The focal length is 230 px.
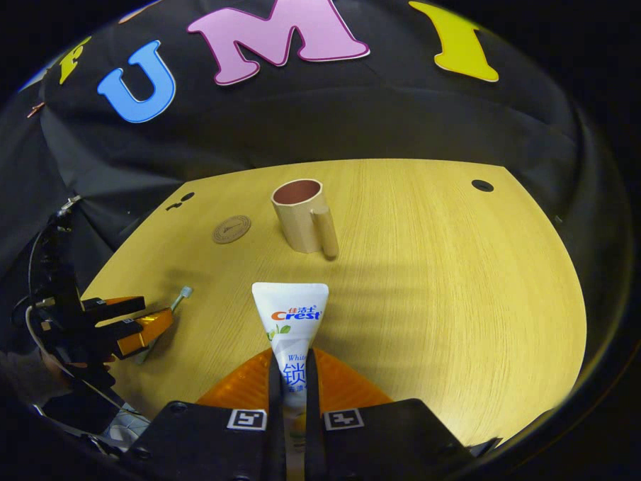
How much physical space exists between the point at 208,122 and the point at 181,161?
0.731ft

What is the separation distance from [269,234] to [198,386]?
0.312 m

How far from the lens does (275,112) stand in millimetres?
472

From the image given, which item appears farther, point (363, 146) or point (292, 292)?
point (363, 146)

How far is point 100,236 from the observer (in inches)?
26.50

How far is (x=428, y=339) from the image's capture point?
210 millimetres

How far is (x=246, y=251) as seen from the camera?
385mm

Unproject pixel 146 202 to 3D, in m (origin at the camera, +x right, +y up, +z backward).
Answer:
(-0.755, 0.201, -0.775)

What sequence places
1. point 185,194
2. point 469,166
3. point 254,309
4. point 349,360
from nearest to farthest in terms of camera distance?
1. point 349,360
2. point 254,309
3. point 469,166
4. point 185,194

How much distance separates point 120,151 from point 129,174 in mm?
140

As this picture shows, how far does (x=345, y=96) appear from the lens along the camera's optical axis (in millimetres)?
410

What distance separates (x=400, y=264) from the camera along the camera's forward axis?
299 mm

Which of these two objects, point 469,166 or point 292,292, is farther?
point 469,166

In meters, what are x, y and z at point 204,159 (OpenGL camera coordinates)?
(-0.369, 0.307, -0.629)

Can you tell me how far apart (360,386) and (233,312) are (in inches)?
9.64

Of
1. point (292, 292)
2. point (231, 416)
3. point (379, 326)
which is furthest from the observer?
point (379, 326)

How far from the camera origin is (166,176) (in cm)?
70.9

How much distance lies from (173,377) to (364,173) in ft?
1.918

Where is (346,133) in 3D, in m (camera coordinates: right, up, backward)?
(0.073, 0.301, -0.506)

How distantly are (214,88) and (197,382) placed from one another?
685 millimetres

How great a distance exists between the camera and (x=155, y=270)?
0.398 m

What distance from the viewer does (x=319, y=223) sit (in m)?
0.275

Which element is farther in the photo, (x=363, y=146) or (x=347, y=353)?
(x=363, y=146)
